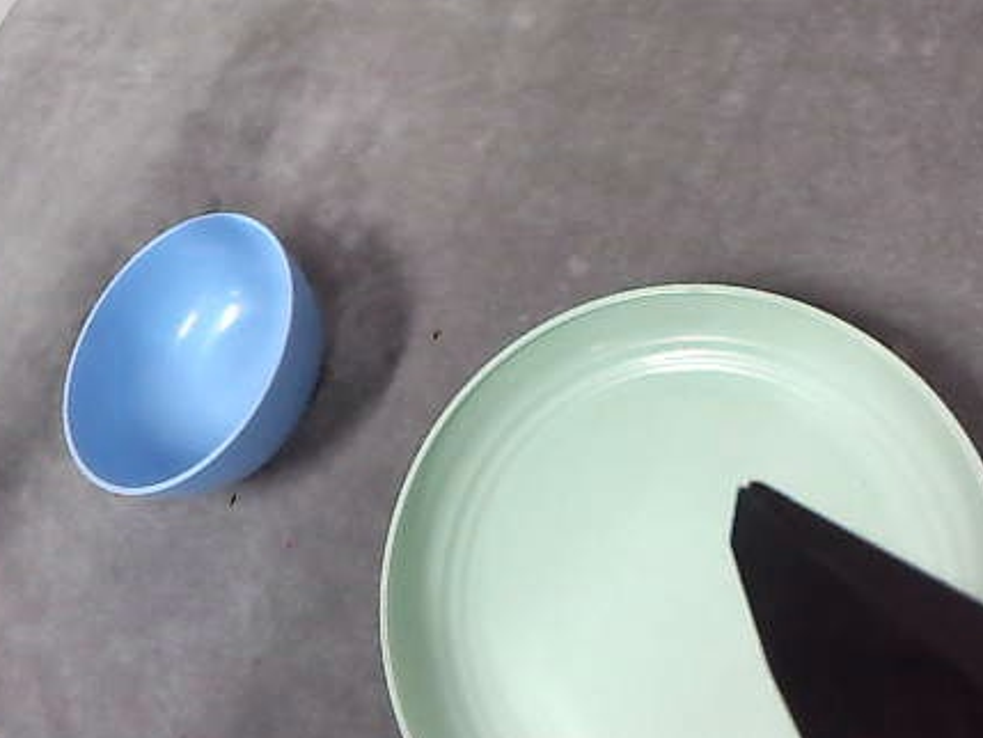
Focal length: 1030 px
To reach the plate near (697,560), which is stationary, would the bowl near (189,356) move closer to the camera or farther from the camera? closer
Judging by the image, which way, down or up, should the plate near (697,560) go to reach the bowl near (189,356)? up
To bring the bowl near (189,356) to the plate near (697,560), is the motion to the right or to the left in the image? right
